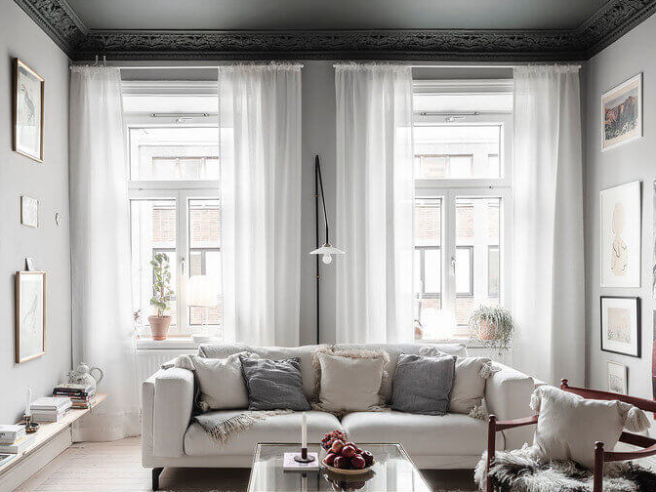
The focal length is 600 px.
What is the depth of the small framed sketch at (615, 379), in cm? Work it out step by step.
Edges: (617, 362), (617, 393)
True span ≈ 22.9 cm
Apparent span = 393 − 362 = 31 px
Depth = focal length × true span / apparent span = 600 × 22.9 / 31 = 443.2 cm
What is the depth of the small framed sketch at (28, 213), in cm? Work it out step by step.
Edges: (30, 196), (29, 226)
True span ≈ 20.5 cm
Apparent span = √((30 − 29)² + (226 − 196)²) = 30 px
Depth = focal length × true span / apparent span = 600 × 20.5 / 30 = 410.0 cm
